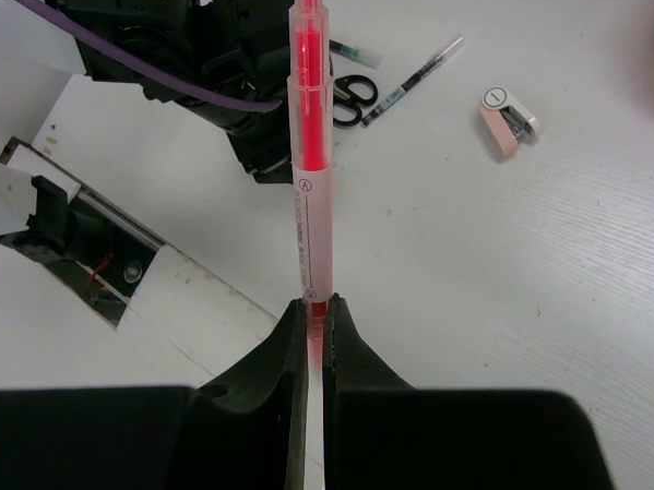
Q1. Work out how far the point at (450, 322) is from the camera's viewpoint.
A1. 40.8 centimeters

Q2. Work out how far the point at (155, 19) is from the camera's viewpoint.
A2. 26.0 centimeters

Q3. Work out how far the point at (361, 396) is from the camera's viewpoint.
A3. 3.3 centimeters

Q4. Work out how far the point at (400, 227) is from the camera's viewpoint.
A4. 45.0 centimeters

